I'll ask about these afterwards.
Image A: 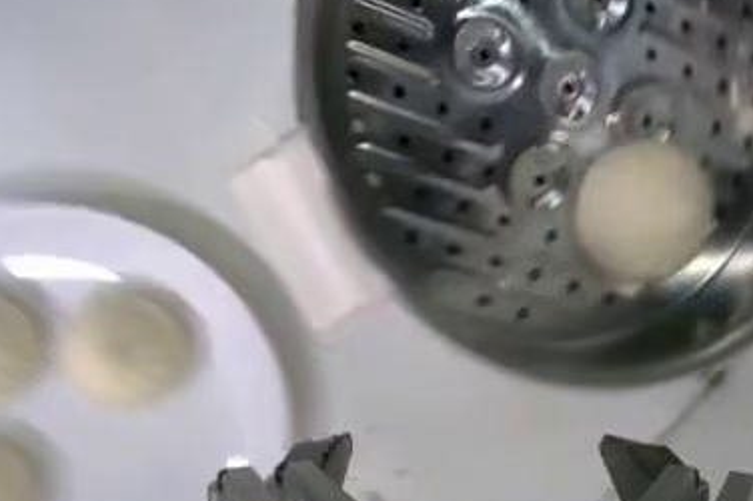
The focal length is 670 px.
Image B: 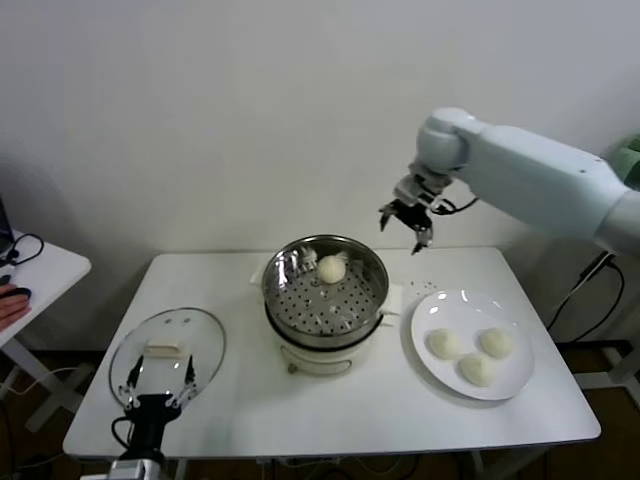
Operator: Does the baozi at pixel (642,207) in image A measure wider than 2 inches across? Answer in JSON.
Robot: {"estimate": true}
